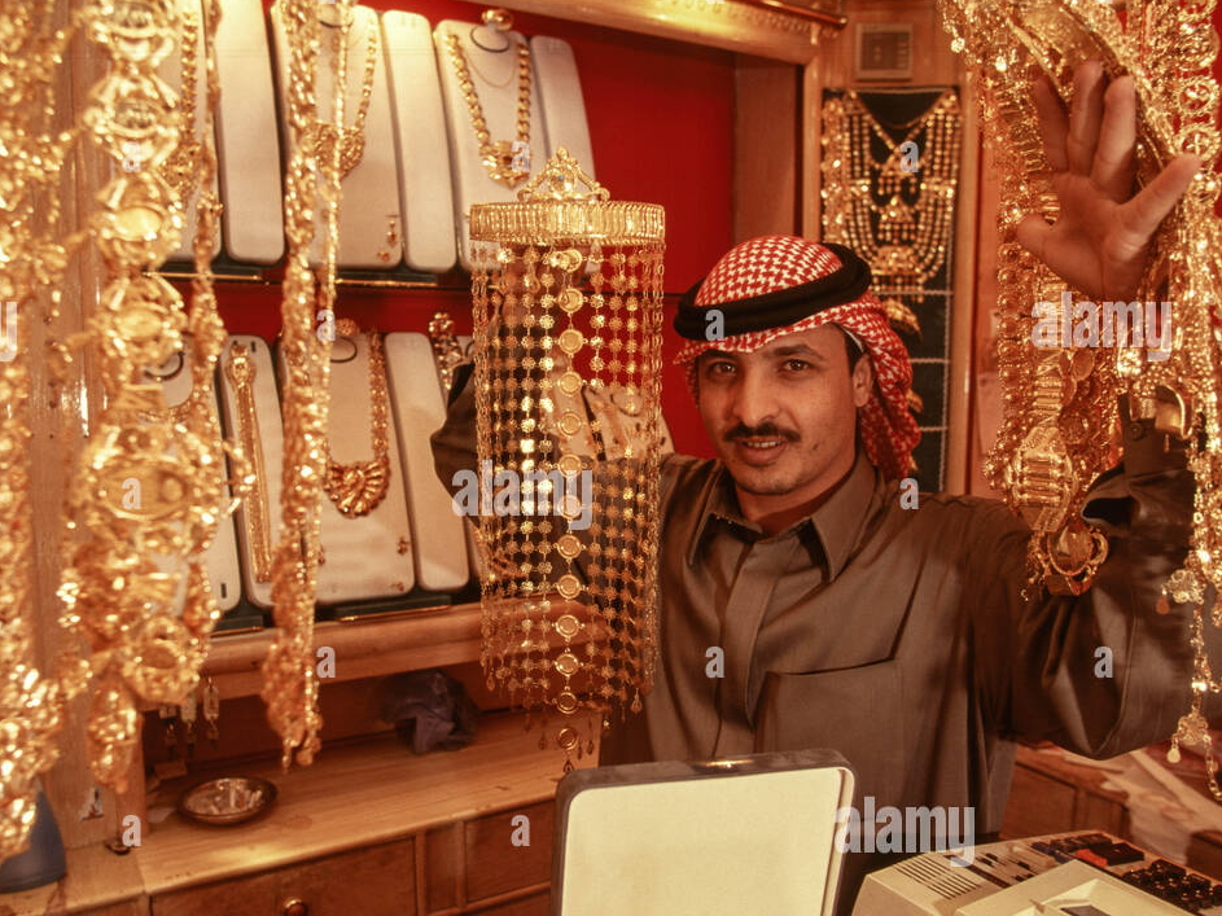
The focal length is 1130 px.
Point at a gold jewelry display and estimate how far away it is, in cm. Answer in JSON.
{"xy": [526, 420], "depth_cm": 98.7}
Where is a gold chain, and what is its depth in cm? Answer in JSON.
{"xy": [372, 469], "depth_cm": 125.0}
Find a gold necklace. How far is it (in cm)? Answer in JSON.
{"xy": [893, 189], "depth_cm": 149.6}
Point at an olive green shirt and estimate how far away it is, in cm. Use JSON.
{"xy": [914, 631], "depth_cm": 103.3}
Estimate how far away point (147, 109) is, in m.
0.501
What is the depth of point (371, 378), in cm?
127.0
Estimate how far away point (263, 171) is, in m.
1.165
